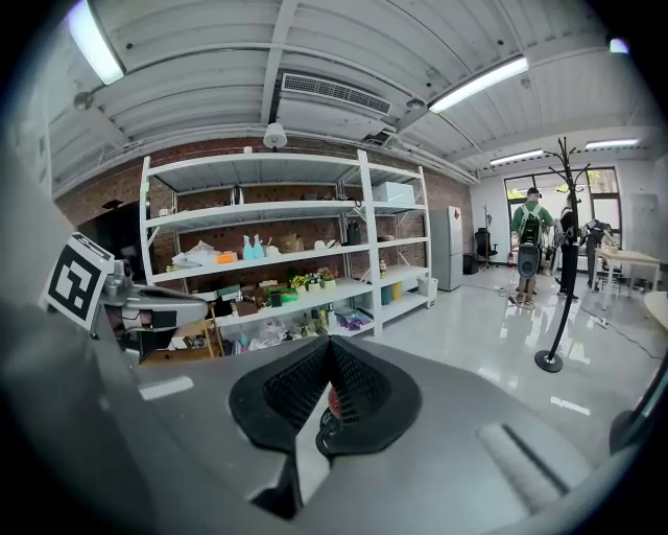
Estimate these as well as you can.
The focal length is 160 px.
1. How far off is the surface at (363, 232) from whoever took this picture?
212.0 cm
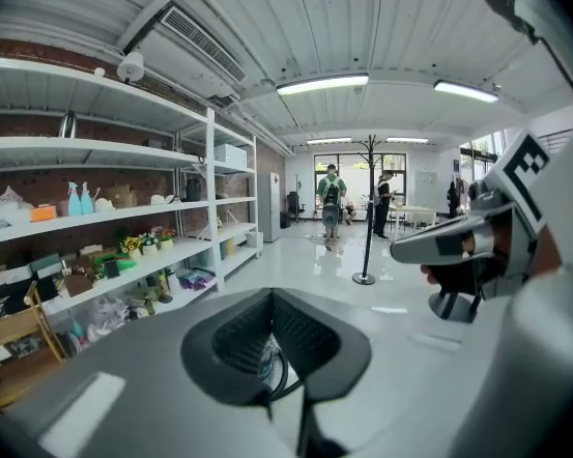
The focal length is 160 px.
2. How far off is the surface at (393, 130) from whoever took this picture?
306.8 cm
